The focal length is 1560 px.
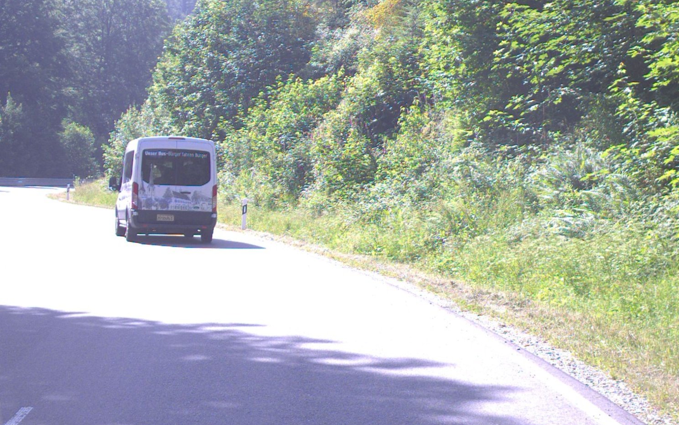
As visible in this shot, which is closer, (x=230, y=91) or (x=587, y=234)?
(x=587, y=234)

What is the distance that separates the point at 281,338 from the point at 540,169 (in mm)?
18716

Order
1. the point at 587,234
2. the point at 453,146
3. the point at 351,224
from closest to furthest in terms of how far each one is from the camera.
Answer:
the point at 587,234 < the point at 453,146 < the point at 351,224

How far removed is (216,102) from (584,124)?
43.3 m

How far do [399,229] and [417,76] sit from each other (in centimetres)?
1481

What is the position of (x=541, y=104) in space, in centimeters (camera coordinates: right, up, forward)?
(486, 258, 3752)

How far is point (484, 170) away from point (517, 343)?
71.2ft

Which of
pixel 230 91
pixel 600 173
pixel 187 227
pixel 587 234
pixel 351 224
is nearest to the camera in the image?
pixel 587 234

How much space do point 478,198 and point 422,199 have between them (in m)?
7.45

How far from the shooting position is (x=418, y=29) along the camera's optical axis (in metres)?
57.4

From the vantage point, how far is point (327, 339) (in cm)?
1493

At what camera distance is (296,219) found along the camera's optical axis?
157ft

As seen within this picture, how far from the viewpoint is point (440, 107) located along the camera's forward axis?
47.6 m

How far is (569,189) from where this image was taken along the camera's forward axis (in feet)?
95.5

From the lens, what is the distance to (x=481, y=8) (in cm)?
3767

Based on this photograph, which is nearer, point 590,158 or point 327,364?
point 327,364

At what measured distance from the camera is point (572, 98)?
3390cm

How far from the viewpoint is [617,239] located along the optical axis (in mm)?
22450

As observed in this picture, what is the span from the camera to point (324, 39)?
77492 mm

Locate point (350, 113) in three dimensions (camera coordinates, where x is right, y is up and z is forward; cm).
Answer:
(37, 324, 5146)

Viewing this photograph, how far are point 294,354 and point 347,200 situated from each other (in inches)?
1378

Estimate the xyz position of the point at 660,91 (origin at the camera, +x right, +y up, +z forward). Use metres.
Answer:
(6.28, 2.34, 30.43)
